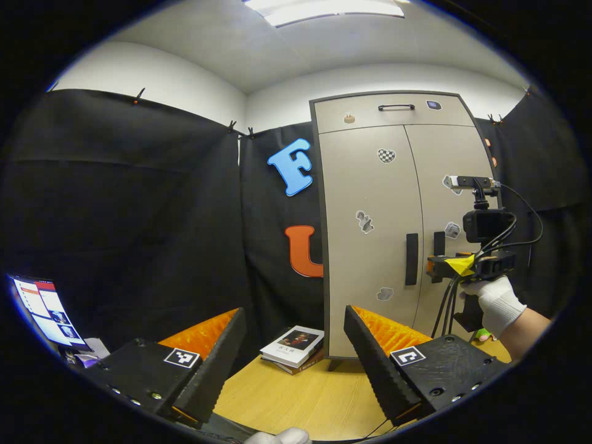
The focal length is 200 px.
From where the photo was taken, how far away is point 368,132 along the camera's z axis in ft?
1.648

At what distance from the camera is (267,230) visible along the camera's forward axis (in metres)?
1.091

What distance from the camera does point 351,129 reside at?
20.47 inches

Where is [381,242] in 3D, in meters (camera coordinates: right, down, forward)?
(0.231, 0.063, 0.495)

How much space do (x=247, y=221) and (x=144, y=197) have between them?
606 mm

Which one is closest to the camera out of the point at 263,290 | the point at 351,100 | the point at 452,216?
the point at 452,216

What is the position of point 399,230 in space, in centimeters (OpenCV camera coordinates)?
(27.7, 2.4, 47.9)

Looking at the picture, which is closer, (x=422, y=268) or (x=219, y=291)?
(x=422, y=268)

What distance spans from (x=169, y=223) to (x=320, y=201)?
24.70 inches

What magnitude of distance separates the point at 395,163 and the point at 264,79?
1.890 meters

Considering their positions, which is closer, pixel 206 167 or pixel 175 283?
pixel 175 283

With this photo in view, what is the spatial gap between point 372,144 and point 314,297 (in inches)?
35.40

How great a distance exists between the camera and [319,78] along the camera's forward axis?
1.385 metres

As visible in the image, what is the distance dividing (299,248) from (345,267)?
53.1cm

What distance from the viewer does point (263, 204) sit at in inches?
43.31

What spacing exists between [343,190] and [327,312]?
0.421 m

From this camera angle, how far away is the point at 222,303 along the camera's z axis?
0.881m

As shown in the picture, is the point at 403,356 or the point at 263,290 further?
the point at 263,290

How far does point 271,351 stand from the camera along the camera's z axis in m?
0.622

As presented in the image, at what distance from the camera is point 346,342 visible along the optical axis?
0.537 meters

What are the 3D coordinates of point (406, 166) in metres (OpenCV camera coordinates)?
(0.308, -0.178, 0.469)

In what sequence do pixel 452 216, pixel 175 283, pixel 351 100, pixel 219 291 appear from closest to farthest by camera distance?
pixel 452 216 < pixel 351 100 < pixel 175 283 < pixel 219 291

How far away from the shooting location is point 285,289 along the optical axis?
106.3 cm
